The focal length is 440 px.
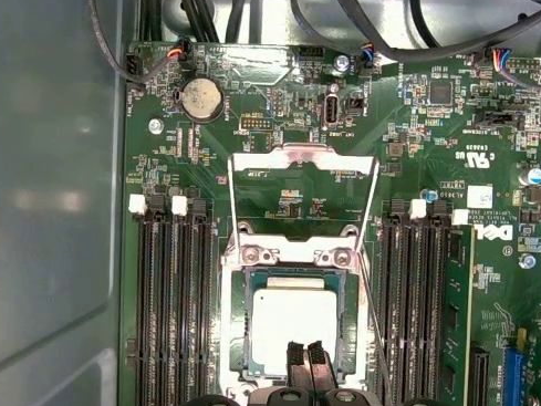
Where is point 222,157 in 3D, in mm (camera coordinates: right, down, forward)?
(-25, -24, 231)

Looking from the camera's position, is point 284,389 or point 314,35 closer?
point 284,389

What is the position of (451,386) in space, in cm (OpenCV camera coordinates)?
(8.9, 9.0, 20.8)

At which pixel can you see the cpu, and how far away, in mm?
[293,323], 221 mm

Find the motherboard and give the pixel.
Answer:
(451, 163)

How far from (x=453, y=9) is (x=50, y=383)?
10.57 inches

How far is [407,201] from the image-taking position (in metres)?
0.228

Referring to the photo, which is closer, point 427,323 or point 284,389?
point 284,389

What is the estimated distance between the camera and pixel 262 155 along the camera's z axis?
0.224 metres

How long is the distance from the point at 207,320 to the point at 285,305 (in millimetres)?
43

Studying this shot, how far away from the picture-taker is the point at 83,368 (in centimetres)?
19.8

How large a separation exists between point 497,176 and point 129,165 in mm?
194

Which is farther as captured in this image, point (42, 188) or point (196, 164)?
point (196, 164)

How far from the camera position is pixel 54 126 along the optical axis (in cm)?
17.0

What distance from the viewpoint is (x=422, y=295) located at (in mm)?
225

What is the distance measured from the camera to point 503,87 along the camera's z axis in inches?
8.98

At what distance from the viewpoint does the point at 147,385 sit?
230 millimetres

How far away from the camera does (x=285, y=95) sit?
0.231 metres

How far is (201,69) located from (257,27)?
43mm
